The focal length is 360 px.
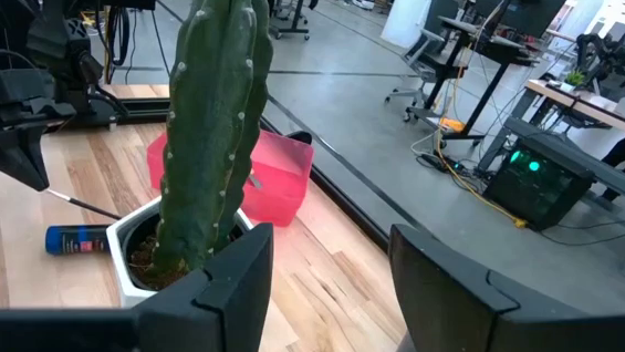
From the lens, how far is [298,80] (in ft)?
12.447

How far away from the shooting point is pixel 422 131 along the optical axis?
361.8 centimetres

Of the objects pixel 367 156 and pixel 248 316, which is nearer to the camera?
pixel 248 316

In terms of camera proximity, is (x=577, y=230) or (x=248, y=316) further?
(x=577, y=230)

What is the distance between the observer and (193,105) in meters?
0.231

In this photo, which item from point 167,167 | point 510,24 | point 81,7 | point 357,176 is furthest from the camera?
point 510,24

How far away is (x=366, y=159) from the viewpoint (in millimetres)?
2793

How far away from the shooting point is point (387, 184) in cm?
257.7

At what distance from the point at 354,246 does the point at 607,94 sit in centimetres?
310.0

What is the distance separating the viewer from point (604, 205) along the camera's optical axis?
3.256 m

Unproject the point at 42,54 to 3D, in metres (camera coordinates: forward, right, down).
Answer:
(0.545, -0.425, -0.191)

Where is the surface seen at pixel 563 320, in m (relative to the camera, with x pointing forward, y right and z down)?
(0.046, 0.032, 0.018)

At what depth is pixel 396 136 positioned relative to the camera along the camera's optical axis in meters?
3.317

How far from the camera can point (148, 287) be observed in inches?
11.40

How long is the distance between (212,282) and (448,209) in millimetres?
2653

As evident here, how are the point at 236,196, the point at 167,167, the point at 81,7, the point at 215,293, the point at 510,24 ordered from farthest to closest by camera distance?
the point at 510,24 → the point at 81,7 → the point at 236,196 → the point at 167,167 → the point at 215,293

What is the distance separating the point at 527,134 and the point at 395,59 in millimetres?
3005

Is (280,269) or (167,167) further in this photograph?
(280,269)

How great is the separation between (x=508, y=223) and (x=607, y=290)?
0.660 m

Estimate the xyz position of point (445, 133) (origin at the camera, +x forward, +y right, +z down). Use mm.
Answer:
(3383, 1228, -396)

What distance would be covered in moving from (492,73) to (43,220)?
389.6 cm

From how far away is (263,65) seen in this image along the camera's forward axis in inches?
9.44

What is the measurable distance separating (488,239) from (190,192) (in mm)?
2477
